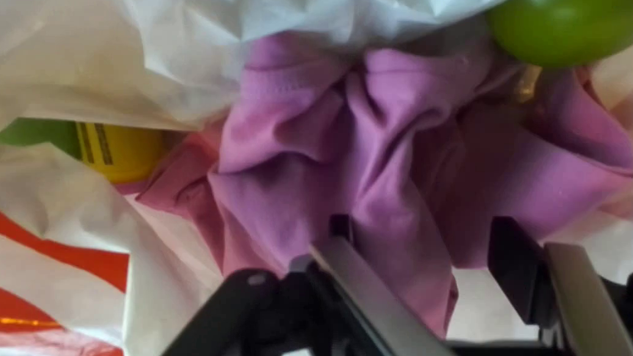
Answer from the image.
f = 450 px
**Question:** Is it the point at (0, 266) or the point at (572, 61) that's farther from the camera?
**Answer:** the point at (0, 266)

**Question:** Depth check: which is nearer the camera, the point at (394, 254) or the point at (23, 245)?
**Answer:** the point at (394, 254)

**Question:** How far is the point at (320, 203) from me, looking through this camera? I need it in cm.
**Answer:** 15.9cm

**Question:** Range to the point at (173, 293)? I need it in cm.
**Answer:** 18.2cm

